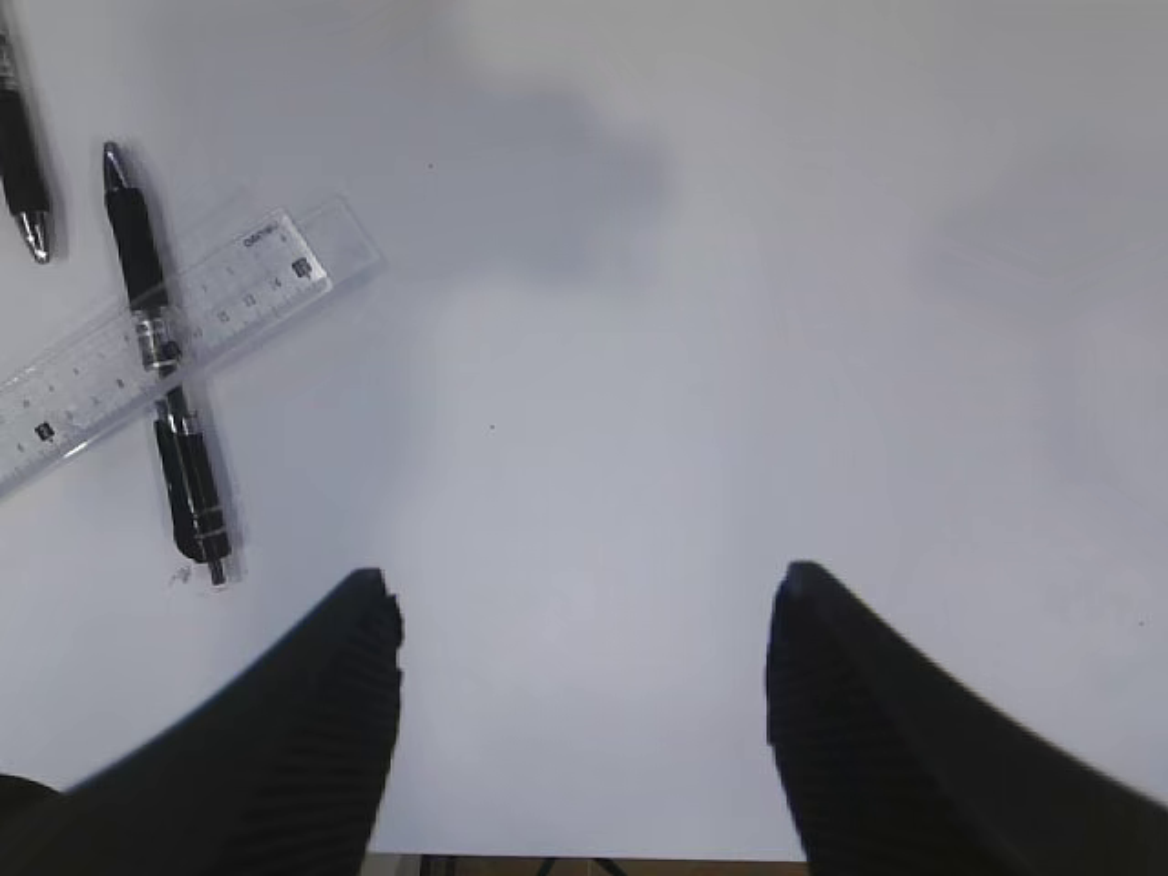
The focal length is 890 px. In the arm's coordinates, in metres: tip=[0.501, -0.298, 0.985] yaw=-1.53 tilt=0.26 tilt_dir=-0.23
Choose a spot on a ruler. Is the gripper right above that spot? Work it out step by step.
Ruler: pixel (86, 387)
Going straight down, the gripper lands at: (528, 379)
Error right in the image ≈ -0.142 m
Error up in the image ≈ 0.001 m
Image right, in the arm's axes = (cos(yaw), sin(yaw)) = (cos(-1.53), sin(-1.53)) = (0.041, -0.999)
Image up, in the arm's axes = (-sin(yaw), cos(yaw)) = (0.999, 0.041)
Move = error right × image right + error up × image up = -0.142 × (0.041, -0.999) + 0.001 × (0.999, 0.041) = (-0.005, 0.142) m
New position = tip + move = (0.501, -0.298) + (-0.005, 0.142) = (0.496, -0.156) m
Distance to move = √((-0.005)² + 0.142²) = 0.142 m
Lined up (within 0.02 m)? 0.142 ≥ 0.02, so no
